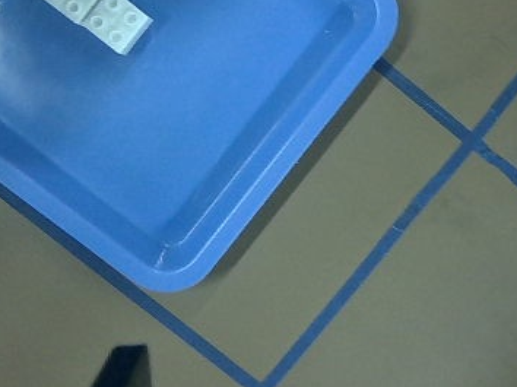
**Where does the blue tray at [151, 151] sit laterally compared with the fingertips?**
left: 121 mm

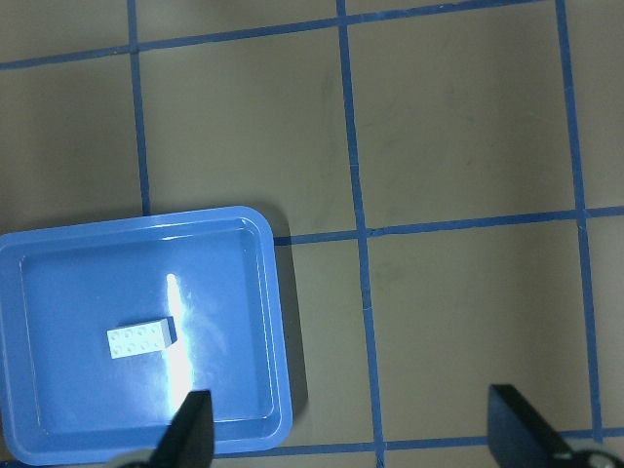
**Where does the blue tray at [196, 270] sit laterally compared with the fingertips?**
left: 149 mm

